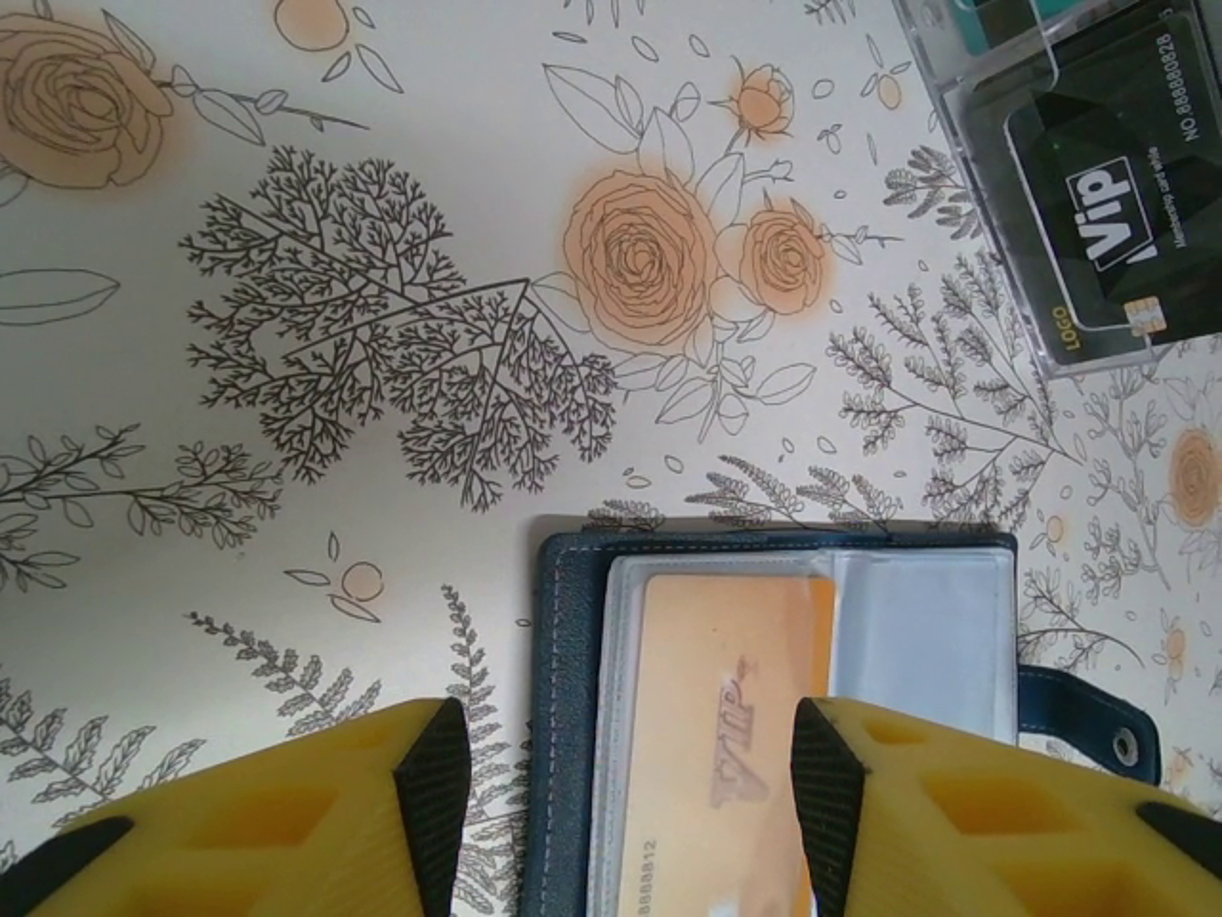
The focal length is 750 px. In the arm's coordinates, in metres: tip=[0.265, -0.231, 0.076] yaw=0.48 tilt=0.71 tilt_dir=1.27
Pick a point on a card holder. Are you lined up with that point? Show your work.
Card holder: at (568, 726)
Spot straight below the gripper: (468, 642)
Offset right in the picture ≈ 0.019 m
Offset up in the picture ≈ -0.018 m
Picture right, in the arm's axes = (cos(yaw), sin(yaw)) = (cos(0.48), sin(0.48)) = (0.887, 0.462)
Picture up, in the arm's axes = (-sin(yaw), cos(yaw)) = (-0.462, 0.887)
Move = offset right × picture right + offset up × picture up = 0.019 × (0.887, 0.462) + (-0.018) × (-0.462, 0.887) = (0.025, -0.007) m
New position = tip + move = (0.265, -0.231) + (0.025, -0.007) = (0.290, -0.238) m
Length of the move = √(0.025² + (-0.007)²) = 0.026 m
Lined up (within 0.02 m)? 0.026 ≥ 0.02, so no
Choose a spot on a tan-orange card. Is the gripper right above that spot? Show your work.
Tan-orange card: at (736, 734)
Spot straight below the gripper: (468, 642)
Offset right in the picture ≈ 0.059 m
Offset up in the picture ≈ -0.026 m
Picture right, in the arm's axes = (cos(yaw), sin(yaw)) = (cos(0.48), sin(0.48)) = (0.887, 0.462)
Picture up, in the arm's axes = (-sin(yaw), cos(yaw)) = (-0.462, 0.887)
Move = offset right × picture right + offset up × picture up = 0.059 × (0.887, 0.462) + (-0.026) × (-0.462, 0.887) = (0.064, 0.004) m
New position = tip + move = (0.265, -0.231) + (0.064, 0.004) = (0.329, -0.227) m
Length of the move = √(0.064² + 0.004²) = 0.064 m
Lined up (within 0.02 m)? 0.064 ≥ 0.02, so no
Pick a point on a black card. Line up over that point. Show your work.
Black card: at (1117, 213)
Spot straight below the gripper: (468, 642)
Offset right in the picture ≈ 0.177 m
Offset up in the picture ≈ 0.105 m
Picture right, in the arm's axes = (cos(yaw), sin(yaw)) = (cos(0.48), sin(0.48)) = (0.887, 0.462)
Picture up, in the arm's axes = (-sin(yaw), cos(yaw)) = (-0.462, 0.887)
Move = offset right × picture right + offset up × picture up = 0.177 × (0.887, 0.462) + 0.105 × (-0.462, 0.887) = (0.108, 0.175) m
New position = tip + move = (0.265, -0.231) + (0.108, 0.175) = (0.373, -0.056) m
Length of the move = √(0.108² + 0.175²) = 0.206 m
Already lined up (within 0.02 m)? 0.206 ≥ 0.02, so no
